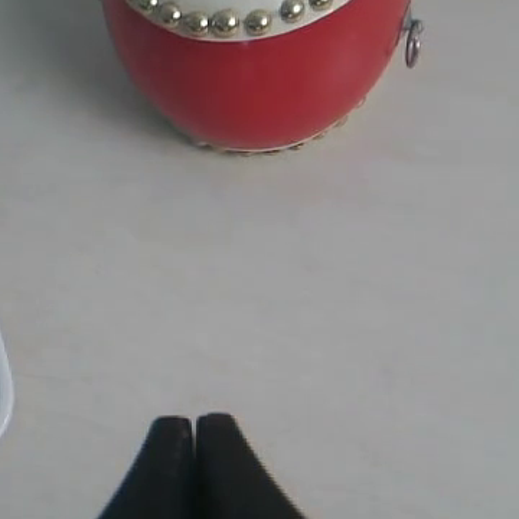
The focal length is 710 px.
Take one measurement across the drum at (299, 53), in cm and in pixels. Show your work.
Real span ≈ 13.5 cm
Edges: (117, 53), (418, 53)
Apparent span = 418 - 117 = 301 px
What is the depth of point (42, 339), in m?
0.344
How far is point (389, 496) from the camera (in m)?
0.293
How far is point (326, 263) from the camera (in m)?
0.333
